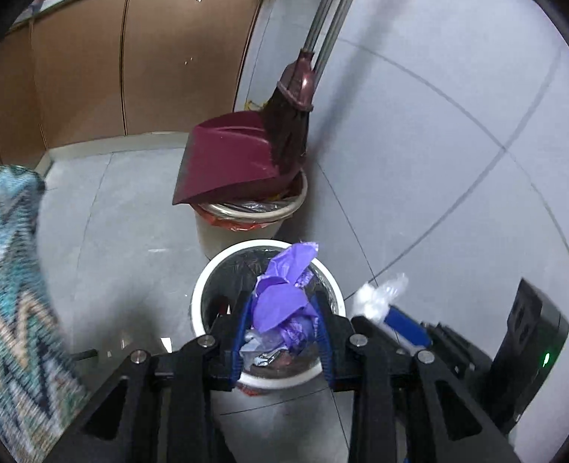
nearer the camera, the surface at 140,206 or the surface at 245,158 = The surface at 245,158.
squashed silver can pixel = Not visible.
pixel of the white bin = 225,258
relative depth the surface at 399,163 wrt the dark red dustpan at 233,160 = -13.9 centimeters.
